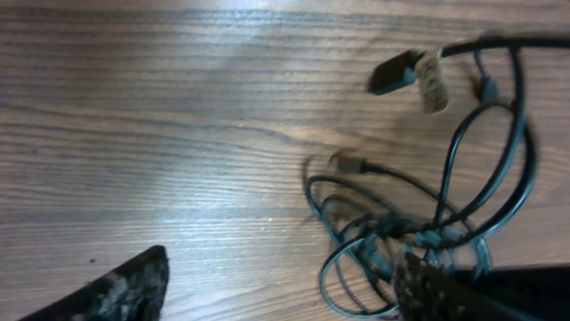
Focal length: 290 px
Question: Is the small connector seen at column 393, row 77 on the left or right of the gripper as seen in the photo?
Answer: Right

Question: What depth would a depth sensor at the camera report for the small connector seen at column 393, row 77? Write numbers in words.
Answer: Eight inches

